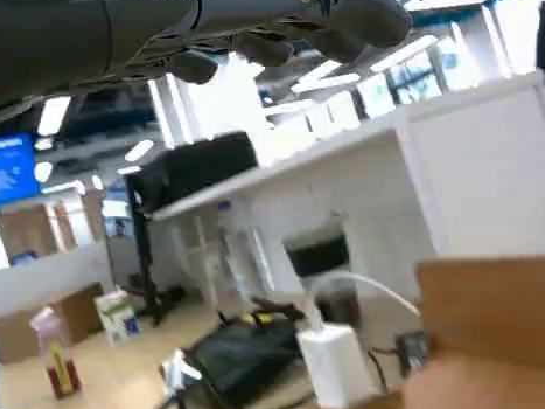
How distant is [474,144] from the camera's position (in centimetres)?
41.4

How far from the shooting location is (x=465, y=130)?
0.41 m

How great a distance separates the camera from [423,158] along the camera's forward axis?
391 mm

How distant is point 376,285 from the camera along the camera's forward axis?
2.408ft

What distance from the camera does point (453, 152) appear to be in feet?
1.32

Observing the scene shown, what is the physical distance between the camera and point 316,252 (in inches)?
24.56

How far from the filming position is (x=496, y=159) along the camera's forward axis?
423 mm

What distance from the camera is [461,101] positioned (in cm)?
41.1

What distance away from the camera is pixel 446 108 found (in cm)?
40.4
